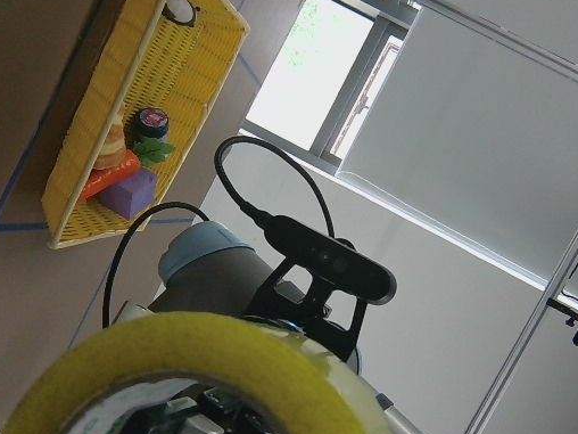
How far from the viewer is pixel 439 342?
249.0cm

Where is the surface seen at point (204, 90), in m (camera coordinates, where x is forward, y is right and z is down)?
(0.896, -0.141, -0.211)

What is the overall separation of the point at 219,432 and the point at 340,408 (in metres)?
0.07

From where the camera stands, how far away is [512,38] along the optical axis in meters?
1.31

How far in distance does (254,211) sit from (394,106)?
7.691 feet

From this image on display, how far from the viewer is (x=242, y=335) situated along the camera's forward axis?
0.14m

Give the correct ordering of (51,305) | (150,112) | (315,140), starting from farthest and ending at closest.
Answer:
1. (315,140)
2. (51,305)
3. (150,112)

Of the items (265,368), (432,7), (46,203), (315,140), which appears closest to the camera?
(265,368)

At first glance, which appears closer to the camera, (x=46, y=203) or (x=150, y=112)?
(x=46, y=203)

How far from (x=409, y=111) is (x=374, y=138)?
21.0 cm

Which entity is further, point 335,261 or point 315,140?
point 315,140

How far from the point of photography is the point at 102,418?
0.520 ft

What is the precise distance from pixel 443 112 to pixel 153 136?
2.00 m

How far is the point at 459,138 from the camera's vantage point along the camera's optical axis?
8.289ft

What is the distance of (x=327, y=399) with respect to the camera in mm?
136

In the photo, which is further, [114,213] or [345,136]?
[345,136]

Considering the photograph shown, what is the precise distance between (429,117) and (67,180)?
2.15 metres

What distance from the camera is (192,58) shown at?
0.88 meters

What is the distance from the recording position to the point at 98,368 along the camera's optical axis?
0.15 m

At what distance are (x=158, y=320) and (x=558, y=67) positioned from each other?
4.645 ft

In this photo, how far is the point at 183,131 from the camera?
0.91 metres

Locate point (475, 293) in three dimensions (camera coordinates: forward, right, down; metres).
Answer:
(2.463, 0.884, 0.362)

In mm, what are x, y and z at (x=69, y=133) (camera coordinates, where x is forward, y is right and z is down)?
(685, -276, -105)
